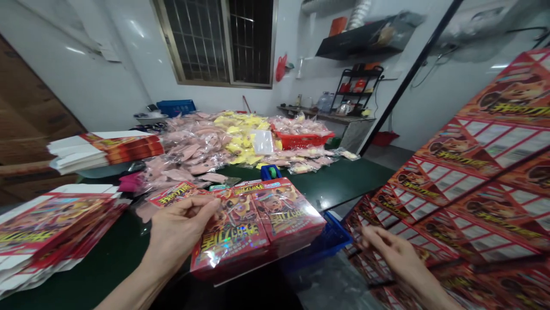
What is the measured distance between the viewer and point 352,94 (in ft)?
5.975

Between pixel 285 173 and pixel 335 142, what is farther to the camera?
pixel 335 142

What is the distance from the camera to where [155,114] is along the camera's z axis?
1.140 meters

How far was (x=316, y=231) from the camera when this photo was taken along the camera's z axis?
0.240 m

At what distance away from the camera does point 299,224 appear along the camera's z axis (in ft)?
0.738

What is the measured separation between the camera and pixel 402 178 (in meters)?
0.475

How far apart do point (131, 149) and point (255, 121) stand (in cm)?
66.8

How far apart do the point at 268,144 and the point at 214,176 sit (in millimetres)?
322

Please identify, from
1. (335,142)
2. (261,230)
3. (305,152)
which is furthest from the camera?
(335,142)

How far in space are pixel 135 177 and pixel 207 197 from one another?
48.1 cm

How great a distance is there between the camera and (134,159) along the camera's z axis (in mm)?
501

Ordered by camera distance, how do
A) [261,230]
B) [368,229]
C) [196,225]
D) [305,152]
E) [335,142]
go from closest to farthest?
[196,225], [261,230], [368,229], [305,152], [335,142]

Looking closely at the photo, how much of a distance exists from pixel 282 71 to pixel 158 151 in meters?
2.512

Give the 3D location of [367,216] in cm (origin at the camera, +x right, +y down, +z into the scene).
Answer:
(46.9, 39.2, 66.1)

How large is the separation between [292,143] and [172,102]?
60.49 inches

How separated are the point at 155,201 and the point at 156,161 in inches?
8.95

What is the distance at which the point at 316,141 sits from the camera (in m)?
0.795

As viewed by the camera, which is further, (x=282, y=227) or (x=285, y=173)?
(x=285, y=173)

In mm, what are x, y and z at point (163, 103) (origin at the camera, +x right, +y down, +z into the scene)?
(-1125, -728, 1428)

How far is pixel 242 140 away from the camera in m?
0.727

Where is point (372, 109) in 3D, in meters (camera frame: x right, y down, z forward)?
(1.281, -0.777, 1.716)

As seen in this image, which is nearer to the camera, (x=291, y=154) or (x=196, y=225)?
(x=196, y=225)

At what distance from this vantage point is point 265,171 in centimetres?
50.9
